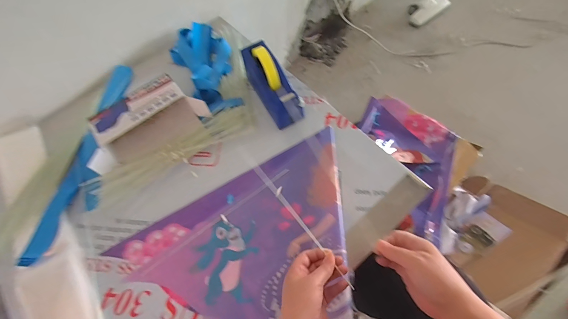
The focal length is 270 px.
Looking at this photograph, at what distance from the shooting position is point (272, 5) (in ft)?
3.324

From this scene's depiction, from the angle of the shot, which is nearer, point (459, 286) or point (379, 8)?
point (459, 286)

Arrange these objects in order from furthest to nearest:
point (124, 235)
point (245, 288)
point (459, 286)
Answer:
point (124, 235) > point (245, 288) > point (459, 286)

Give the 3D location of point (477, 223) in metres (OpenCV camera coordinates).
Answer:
(0.650, 0.215, 0.913)

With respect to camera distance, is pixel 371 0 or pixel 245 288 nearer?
pixel 245 288

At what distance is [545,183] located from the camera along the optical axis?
101.2 centimetres

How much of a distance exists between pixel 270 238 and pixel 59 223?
1.496 ft

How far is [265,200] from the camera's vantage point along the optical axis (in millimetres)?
579

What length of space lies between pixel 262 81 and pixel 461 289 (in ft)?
1.680

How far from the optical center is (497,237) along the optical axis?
881 millimetres

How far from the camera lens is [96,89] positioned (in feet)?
2.812

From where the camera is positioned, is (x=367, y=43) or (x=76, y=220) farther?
(x=367, y=43)

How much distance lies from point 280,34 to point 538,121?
1.145 m

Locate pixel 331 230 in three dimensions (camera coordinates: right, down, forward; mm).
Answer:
(94, 139, 531)

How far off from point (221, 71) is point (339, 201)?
1.525 ft

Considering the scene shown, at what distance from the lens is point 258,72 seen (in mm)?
627

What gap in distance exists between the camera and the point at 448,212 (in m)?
0.936

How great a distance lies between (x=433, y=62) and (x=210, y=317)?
1.354 metres

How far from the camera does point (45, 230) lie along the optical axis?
571mm

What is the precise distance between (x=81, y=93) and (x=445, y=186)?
119.2cm

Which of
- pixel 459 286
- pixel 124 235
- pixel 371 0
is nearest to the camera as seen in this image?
pixel 459 286

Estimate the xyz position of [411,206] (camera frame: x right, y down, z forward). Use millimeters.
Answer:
(259, 96, 553)

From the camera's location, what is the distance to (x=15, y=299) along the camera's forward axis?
50.9cm
